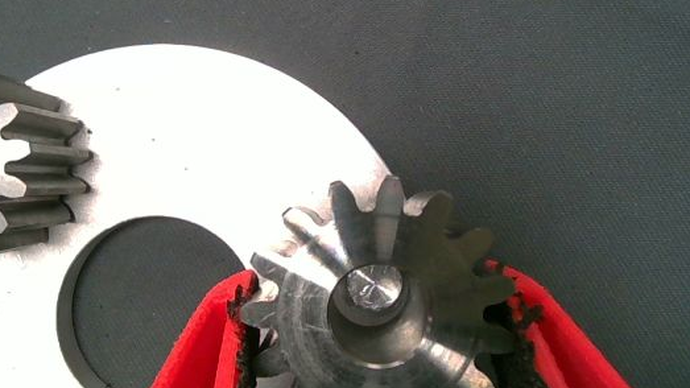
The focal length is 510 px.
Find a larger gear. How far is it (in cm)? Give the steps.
Location: (414, 321)
Edge pixels: (257, 370), (474, 273)
Size in the image = sqrt((474 - 257)**2 + (370 - 273)**2) = 238 px
Real size ~ 3.7 cm
Distance = focal length * real size / size in the image = 510 * 3.7 / 238 = 7.9 cm
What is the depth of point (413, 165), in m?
0.14
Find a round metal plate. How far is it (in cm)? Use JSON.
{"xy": [209, 139], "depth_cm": 12.8}
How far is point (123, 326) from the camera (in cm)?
13.3
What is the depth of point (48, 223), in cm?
11.5
